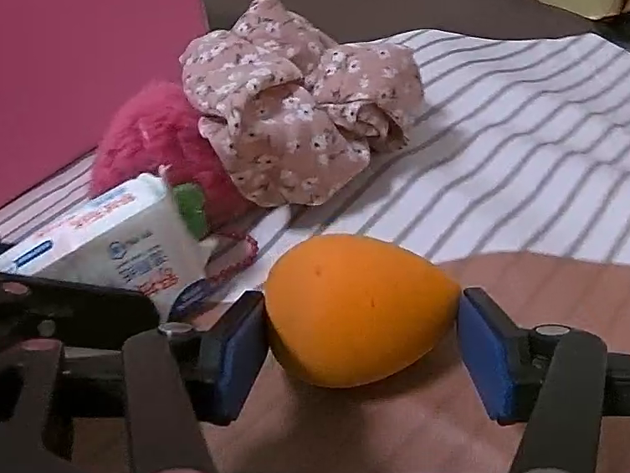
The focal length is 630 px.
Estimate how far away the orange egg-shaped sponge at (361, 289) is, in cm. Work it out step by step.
True span ≈ 3.3 cm
Endpoints: (361, 237), (361, 384)
Span in pixels = 384 − 237 = 147 px
Distance = focal length × true span / span in pixels = 630 × 3.3 / 147 = 14.1 cm
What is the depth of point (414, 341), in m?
0.134
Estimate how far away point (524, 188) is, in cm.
22.6
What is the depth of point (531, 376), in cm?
9.8
